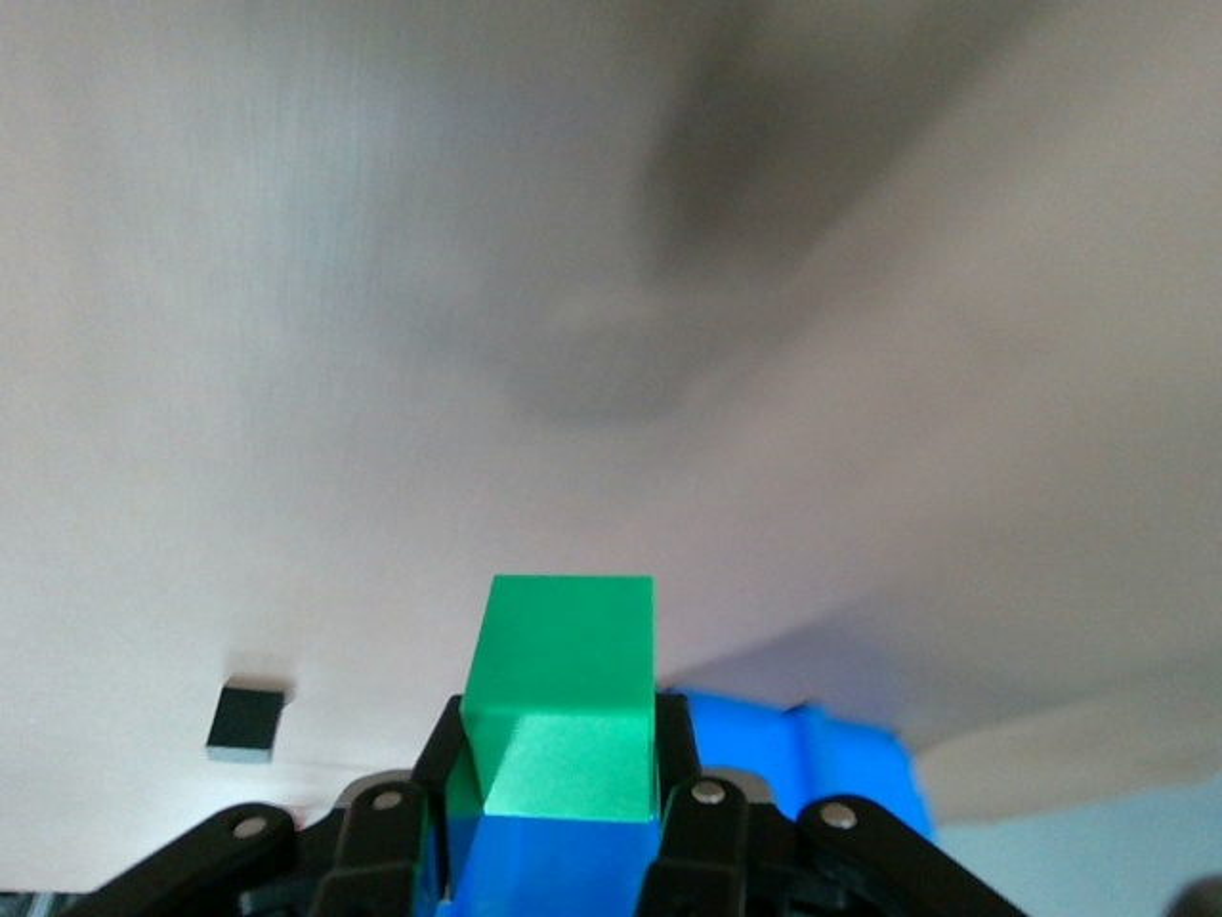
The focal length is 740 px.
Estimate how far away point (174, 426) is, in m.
0.24
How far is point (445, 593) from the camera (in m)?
0.35
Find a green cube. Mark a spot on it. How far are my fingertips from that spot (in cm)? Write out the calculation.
Where the fingertips would meet: pixel (567, 730), depth ~ 16.4 cm
Green cube: pixel (558, 702), depth ~ 13.6 cm
Forward = object depth - fingertip depth = 13.6 - 16.4 = -2.8 cm
Right of the fingertips ~ 0.0 cm
Down from the fingertips ~ -1.5 cm
Distance = sqrt(forward**2 + right**2 + down**2) = sqrt((-2.8)**2 + 0.0**2 + (-1.5)**2) = 3.2 cm
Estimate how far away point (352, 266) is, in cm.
19.1
